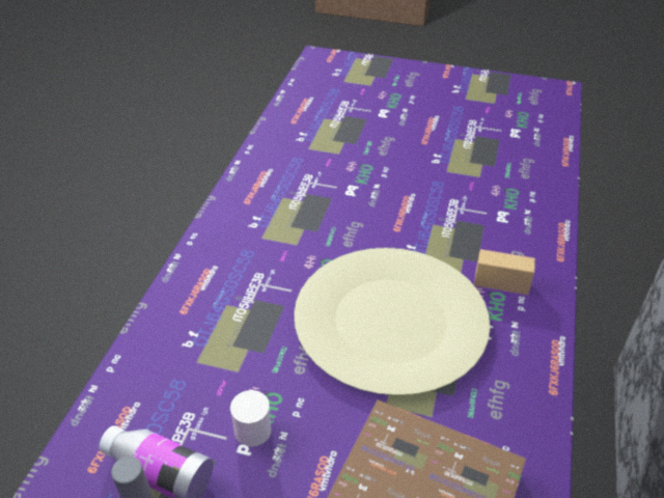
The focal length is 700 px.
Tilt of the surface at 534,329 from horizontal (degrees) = 0
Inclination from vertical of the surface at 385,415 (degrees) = 90
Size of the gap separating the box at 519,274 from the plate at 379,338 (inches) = 0.4
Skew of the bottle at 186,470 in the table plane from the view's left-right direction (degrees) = 25
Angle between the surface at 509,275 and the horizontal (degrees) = 90
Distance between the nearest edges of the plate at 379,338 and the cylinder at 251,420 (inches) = 3.5
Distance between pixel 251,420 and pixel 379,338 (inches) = 8.4
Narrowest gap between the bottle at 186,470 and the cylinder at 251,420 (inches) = 1.7
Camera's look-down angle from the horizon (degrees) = 43
